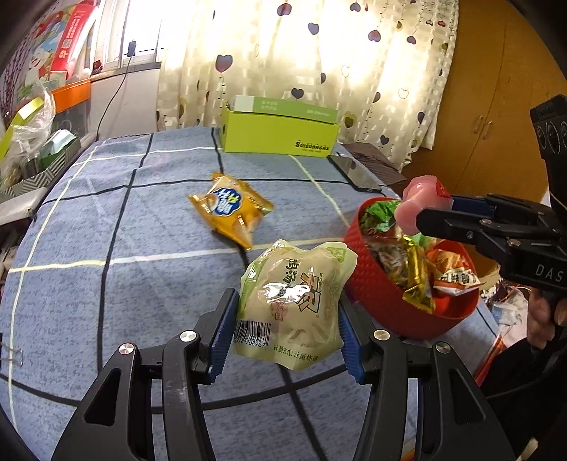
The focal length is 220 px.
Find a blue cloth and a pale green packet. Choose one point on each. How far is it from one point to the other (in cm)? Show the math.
Blue cloth: at (106, 213), depth ≈ 23.7 cm
Pale green packet: at (294, 301), depth ≈ 9.6 cm
Offset across the image ≈ 26.5 cm
Depth offset = 23.7 − 9.6 = 14.1 cm
Total distance = √(offset across the image² + depth offset²) = √(26.5² + 14.1²) = 30.0 cm
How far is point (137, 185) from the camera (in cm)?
29.3
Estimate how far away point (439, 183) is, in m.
0.14
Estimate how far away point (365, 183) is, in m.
0.44
